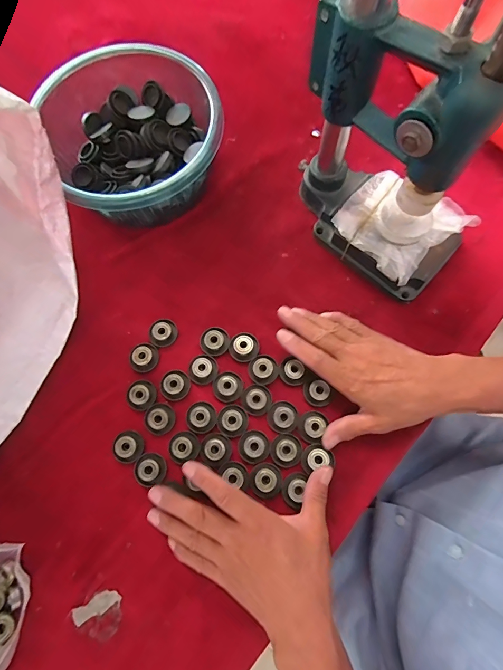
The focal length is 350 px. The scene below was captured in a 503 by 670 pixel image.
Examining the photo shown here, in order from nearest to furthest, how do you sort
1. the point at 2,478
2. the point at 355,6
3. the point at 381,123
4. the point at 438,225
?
the point at 355,6, the point at 381,123, the point at 2,478, the point at 438,225

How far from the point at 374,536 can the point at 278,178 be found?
0.456m

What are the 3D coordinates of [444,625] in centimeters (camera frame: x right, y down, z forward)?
(15.5, 23.3, 27.4)

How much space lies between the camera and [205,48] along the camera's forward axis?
1.682 feet

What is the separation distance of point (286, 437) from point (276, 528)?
86 mm

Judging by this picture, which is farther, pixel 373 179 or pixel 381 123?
pixel 373 179

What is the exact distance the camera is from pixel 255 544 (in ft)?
0.998

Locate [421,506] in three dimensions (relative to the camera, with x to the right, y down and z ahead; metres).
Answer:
(0.183, 0.184, 0.369)

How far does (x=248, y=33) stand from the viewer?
517mm

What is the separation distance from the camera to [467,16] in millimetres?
214

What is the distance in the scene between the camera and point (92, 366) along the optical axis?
0.393m

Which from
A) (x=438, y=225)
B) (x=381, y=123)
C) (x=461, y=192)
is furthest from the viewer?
(x=461, y=192)

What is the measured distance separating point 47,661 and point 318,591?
0.853 feet

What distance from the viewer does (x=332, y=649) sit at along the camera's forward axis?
266mm

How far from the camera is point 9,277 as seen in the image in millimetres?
419

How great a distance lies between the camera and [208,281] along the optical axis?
416 millimetres

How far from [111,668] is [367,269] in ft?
1.566

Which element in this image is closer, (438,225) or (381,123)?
(381,123)

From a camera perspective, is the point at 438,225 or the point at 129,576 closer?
the point at 129,576

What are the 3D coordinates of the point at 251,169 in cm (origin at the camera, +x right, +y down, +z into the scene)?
(0.0, -21.6, 45.6)

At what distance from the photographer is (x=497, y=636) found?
0.232m

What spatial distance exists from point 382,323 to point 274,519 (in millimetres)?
241

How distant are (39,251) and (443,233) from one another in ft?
1.538
